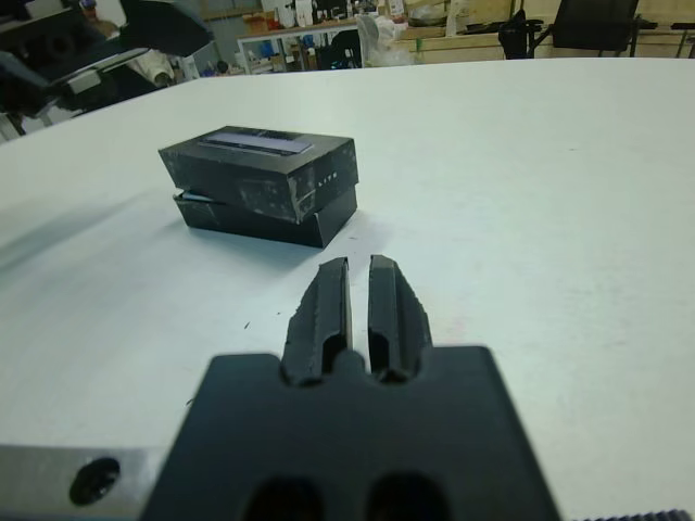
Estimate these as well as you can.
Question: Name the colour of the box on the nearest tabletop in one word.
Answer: black

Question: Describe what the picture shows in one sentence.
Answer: A dark gripper points across a white table towards a worn black box with a skewed lid, with a cluttered workshop in the background.

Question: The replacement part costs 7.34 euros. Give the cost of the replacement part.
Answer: 7.34 euros

Question: How far back from the lens is the spot at <121, 150>?
Answer: roughly 40.3 cm

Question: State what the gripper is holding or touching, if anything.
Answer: nothing

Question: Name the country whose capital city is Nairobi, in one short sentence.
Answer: Nairobi is the capital of Kenya.

Question: Give the depth of the box located at <260, 225> relative to the camera.
Answer: roughly 19.1 cm

Question: Which is the more faraway one, the spot at <536, 372> or the spot at <60, 203>?
Answer: the spot at <60, 203>

